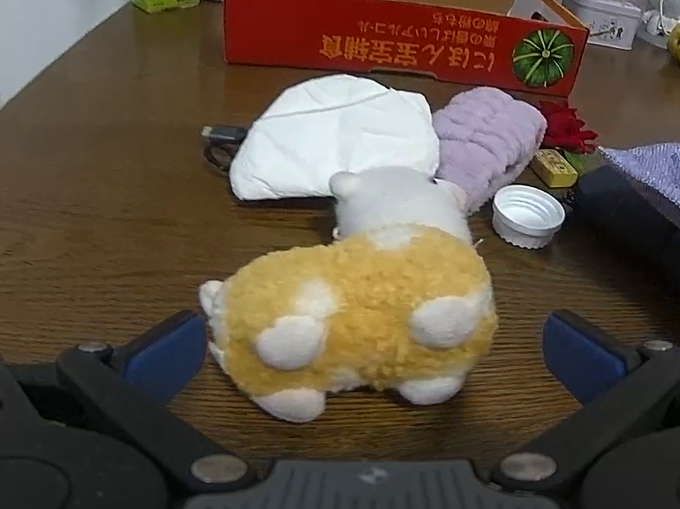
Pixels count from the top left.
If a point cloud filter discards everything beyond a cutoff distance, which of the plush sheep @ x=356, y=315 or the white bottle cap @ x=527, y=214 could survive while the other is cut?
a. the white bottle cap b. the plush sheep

b.

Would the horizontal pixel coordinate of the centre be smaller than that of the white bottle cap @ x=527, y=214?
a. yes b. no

a.

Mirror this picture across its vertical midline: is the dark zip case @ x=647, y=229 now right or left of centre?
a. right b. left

b.

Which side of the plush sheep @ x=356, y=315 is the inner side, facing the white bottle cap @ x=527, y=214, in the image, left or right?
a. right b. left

a.

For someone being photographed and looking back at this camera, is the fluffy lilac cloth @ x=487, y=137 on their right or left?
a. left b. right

a.

